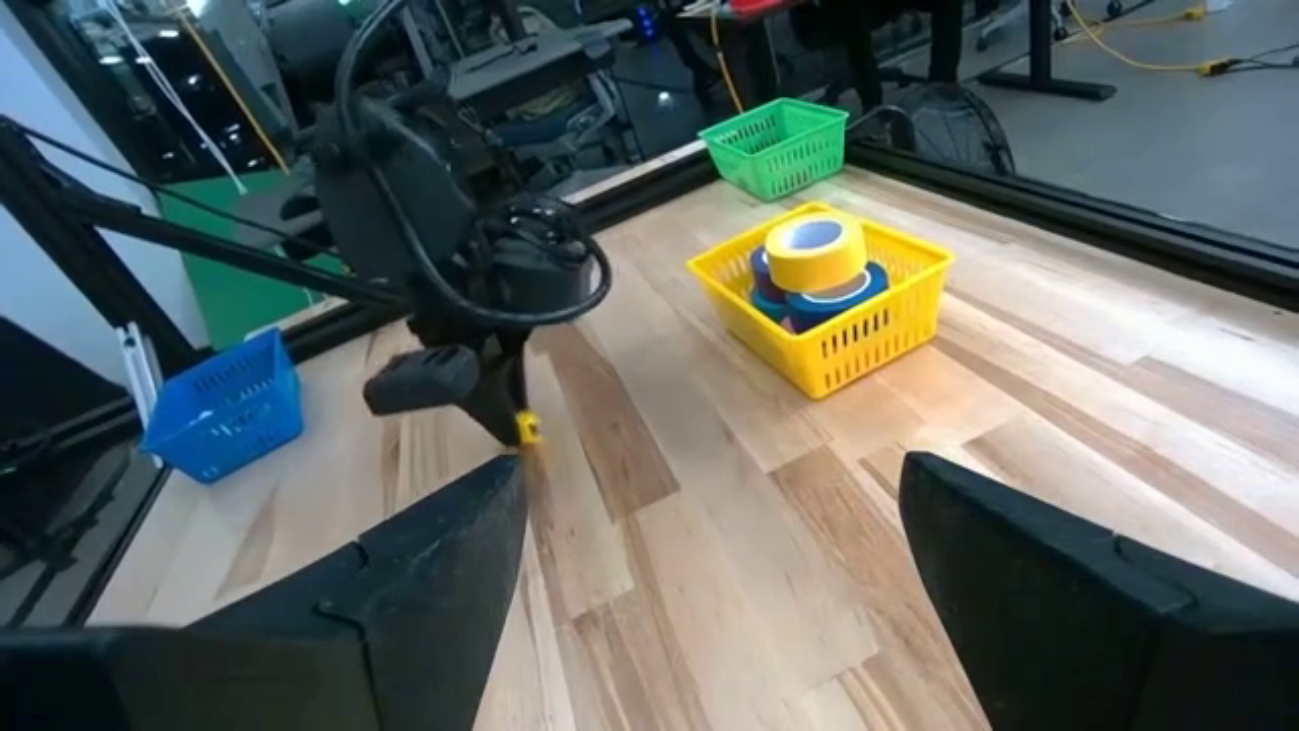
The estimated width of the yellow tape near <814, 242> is 5.7 cm.
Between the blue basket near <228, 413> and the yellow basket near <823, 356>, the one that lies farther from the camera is the blue basket.
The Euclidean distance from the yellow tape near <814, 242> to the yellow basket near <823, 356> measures 8.5 cm.
